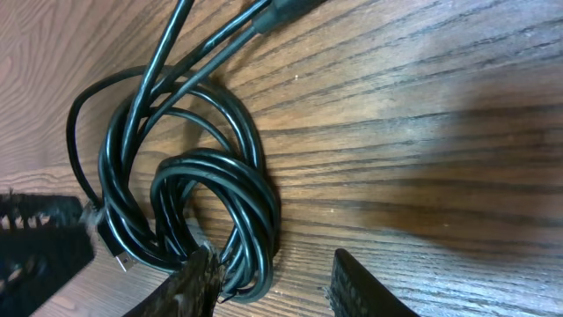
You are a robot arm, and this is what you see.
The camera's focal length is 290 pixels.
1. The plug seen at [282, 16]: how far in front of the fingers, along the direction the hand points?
Around 1.9 in forward.
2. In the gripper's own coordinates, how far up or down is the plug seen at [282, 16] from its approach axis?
Go 2.9 in up.
